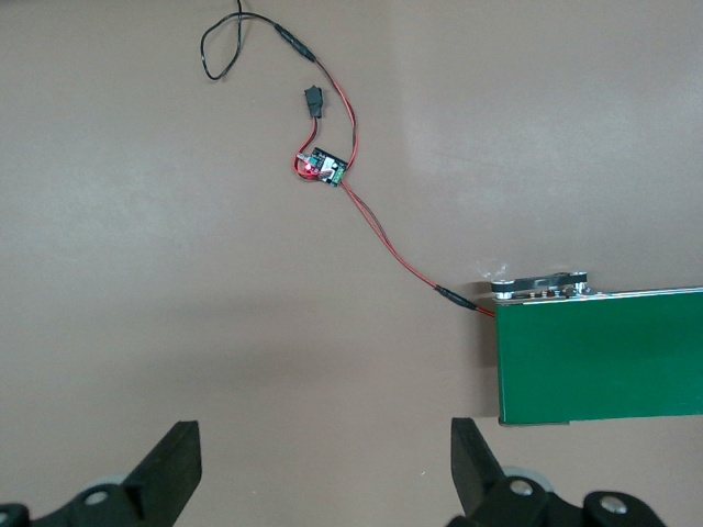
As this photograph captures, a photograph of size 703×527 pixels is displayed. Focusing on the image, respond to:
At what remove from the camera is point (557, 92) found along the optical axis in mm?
539

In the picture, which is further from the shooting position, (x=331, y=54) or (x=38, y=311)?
(x=38, y=311)

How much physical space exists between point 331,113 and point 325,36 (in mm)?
98

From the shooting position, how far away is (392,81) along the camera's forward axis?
0.551 m

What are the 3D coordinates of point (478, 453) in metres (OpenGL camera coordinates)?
(0.036, -0.054, -0.122)

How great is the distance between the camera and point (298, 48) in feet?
1.795

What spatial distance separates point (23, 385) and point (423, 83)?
0.720 m

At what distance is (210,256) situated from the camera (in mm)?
591

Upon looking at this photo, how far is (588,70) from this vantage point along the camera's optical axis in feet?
1.751

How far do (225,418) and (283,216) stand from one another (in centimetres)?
30.5

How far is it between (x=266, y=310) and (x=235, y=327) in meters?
0.052

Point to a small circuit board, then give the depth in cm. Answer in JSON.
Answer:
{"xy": [322, 167], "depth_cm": 55.8}

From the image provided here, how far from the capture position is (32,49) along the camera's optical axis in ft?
1.888

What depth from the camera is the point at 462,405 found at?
59.1cm

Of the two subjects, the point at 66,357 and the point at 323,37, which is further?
the point at 66,357

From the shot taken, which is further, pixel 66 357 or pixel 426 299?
pixel 66 357

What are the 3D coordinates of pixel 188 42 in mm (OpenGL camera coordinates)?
(-222, 301, -561)

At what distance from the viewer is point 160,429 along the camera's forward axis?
62.3cm
